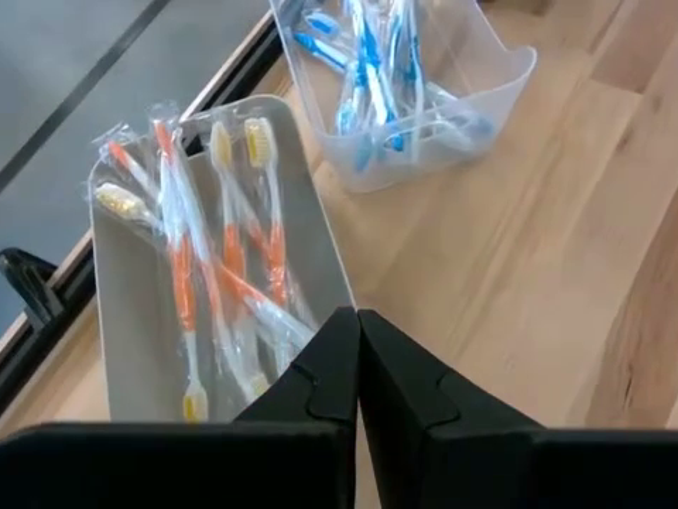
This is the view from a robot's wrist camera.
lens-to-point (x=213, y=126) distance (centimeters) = 28
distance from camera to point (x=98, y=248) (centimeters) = 26
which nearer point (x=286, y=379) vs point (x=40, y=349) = point (x=286, y=379)
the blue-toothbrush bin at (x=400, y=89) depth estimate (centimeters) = 33
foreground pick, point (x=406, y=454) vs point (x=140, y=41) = point (x=406, y=454)
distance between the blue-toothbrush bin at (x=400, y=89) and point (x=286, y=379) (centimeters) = 30
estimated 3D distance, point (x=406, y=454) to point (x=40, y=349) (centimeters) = 34
